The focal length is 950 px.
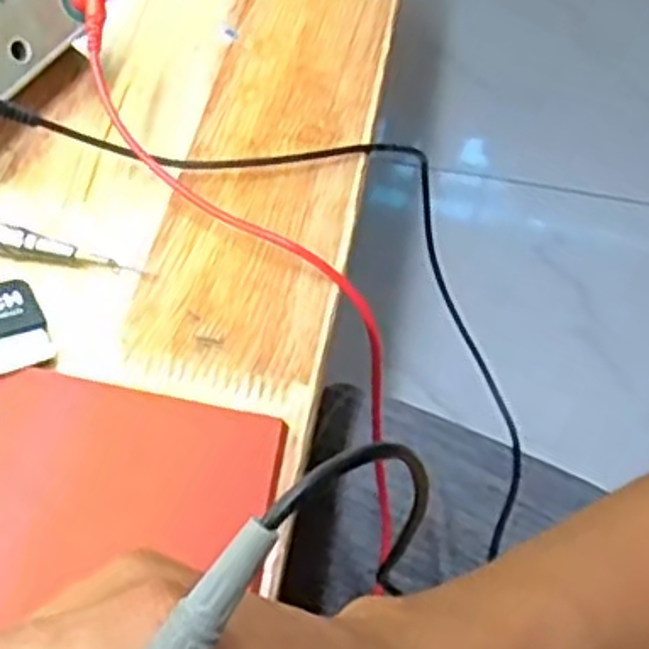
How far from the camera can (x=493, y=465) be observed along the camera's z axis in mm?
515

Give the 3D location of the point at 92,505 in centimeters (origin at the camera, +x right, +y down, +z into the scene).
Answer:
(-7.1, 5.4, 29.5)

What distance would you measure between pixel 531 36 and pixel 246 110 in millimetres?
1356

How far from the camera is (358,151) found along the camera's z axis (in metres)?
0.396

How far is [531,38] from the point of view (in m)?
1.643

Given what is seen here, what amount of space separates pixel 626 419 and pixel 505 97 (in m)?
0.606

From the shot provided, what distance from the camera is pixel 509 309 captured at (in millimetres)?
1299

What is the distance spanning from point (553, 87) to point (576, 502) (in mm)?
1236

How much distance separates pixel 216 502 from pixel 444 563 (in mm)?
213

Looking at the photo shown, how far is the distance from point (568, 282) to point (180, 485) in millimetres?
1108

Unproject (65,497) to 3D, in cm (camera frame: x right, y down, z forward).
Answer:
(-8.0, 5.2, 29.5)

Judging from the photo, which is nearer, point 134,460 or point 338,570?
point 134,460

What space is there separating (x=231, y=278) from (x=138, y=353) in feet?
0.151

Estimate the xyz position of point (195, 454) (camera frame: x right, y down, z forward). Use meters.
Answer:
(-0.041, 0.040, 0.306)

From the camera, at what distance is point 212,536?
0.975 ft

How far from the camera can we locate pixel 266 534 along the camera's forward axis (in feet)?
0.578

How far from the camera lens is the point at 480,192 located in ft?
4.499

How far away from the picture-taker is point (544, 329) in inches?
51.09

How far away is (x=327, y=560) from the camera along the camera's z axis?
0.502 m
